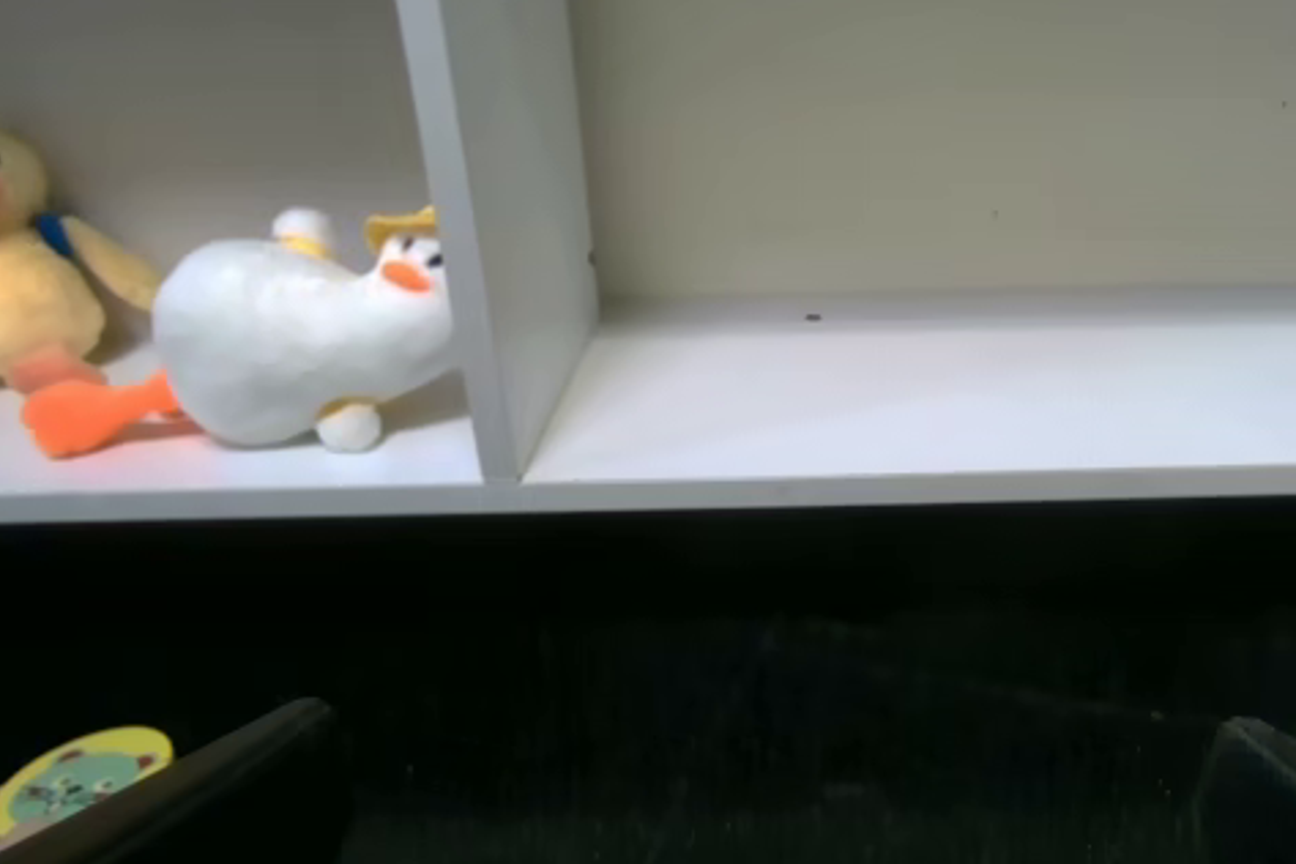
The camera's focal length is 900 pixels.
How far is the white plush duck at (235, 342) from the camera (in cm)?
33.4
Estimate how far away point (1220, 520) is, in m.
0.418
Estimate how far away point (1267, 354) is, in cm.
40.7
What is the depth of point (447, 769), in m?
0.310
